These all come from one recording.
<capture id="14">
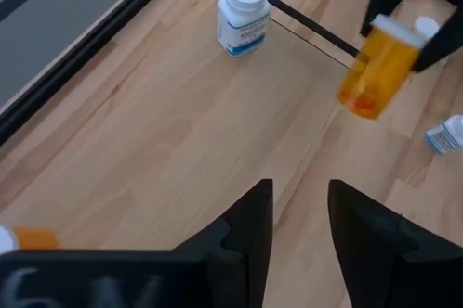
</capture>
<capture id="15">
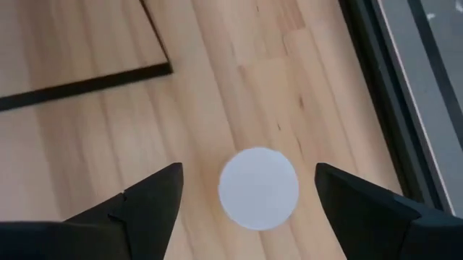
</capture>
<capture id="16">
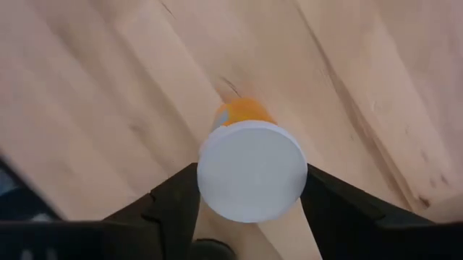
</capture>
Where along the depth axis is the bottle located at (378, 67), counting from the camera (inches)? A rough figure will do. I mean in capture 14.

8 inches

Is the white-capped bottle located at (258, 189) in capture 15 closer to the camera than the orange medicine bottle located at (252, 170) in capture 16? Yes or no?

No

